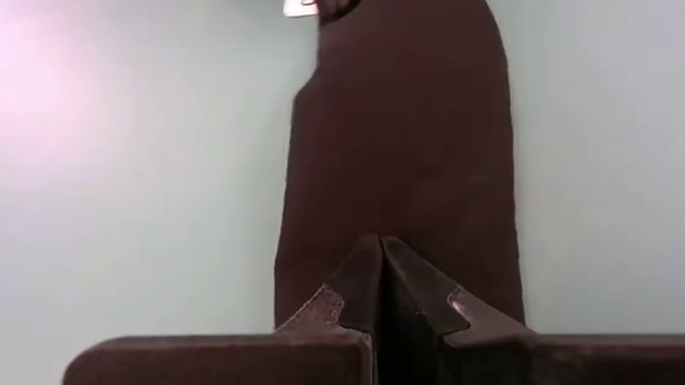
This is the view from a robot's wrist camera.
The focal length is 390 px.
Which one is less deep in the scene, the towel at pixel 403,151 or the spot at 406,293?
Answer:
The spot at 406,293 sits closer.
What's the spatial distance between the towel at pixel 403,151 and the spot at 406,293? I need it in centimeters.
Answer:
Roughly 6.5 cm.
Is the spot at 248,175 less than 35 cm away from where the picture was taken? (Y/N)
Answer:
Y.
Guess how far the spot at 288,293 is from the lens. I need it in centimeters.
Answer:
Maybe 12.0 cm.
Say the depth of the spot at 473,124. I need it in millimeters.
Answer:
Estimated at 134 mm.
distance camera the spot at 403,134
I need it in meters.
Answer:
Roughly 0.134 m.
